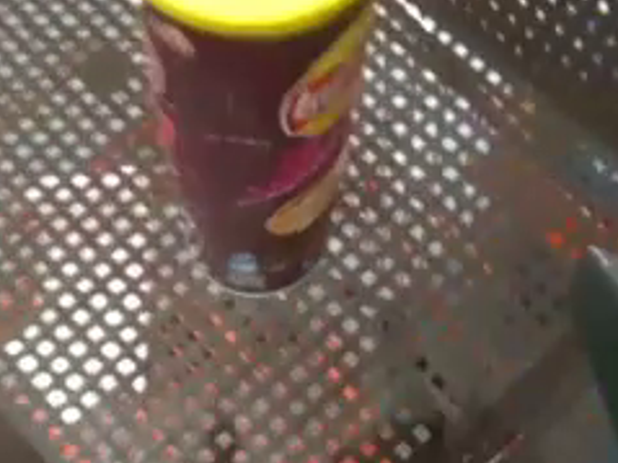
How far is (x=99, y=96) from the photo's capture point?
1.360 feet

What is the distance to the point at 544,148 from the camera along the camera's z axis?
0.40 metres

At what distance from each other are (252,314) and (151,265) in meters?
0.05

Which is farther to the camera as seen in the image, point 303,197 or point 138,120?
point 138,120

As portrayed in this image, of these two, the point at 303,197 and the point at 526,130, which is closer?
the point at 303,197

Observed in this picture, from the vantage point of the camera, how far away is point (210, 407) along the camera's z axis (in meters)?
0.37

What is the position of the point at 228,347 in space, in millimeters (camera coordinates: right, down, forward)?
(-36, 53, 378)

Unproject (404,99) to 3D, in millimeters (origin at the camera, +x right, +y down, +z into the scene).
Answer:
(43, -60, 415)

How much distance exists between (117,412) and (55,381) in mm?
32

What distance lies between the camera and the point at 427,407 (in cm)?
37.5

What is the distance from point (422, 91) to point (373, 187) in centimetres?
5.2

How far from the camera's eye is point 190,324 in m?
0.38

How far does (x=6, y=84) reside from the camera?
41.3cm

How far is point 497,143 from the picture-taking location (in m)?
0.41

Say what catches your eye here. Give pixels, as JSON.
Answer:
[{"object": "can", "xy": [257, 78]}]

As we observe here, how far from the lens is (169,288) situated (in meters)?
0.38

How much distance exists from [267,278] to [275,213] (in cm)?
7.1
